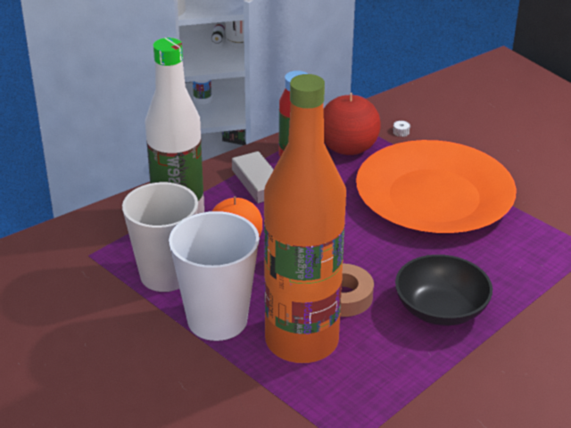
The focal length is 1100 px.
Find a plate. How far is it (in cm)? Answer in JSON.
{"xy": [435, 186], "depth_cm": 133.5}
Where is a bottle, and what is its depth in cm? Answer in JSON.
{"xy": [303, 235], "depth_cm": 100.2}
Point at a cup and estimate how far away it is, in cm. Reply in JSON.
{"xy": [156, 239], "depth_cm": 112.9}
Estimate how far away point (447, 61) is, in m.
3.46
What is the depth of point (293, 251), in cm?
101.5
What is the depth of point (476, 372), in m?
1.09
